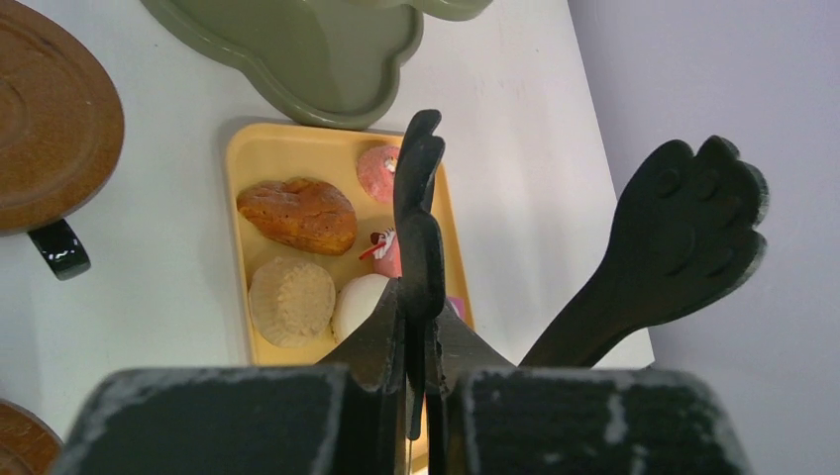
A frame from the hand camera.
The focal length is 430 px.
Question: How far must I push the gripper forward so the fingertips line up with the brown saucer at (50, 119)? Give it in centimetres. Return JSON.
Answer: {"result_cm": 8.0}

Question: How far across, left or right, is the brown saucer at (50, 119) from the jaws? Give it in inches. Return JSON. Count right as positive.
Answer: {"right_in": -6.5}

